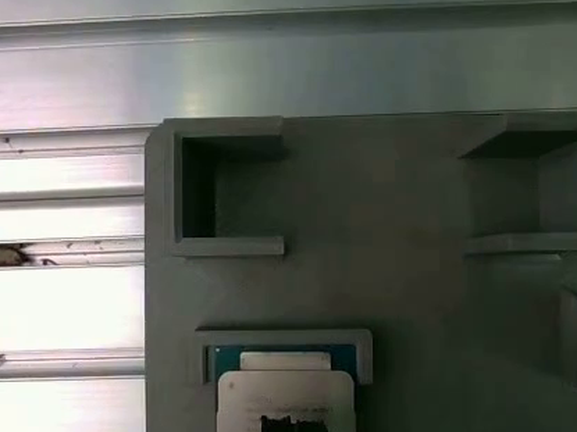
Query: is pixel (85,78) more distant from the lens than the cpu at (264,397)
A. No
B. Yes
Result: B.
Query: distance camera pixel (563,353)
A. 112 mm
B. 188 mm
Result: B.
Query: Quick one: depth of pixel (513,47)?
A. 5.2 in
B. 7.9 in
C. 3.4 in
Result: B.
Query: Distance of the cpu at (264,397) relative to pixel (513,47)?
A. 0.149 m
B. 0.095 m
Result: A.
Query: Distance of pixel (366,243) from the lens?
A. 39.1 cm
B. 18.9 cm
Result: B.
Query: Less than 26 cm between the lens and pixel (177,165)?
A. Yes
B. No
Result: A.
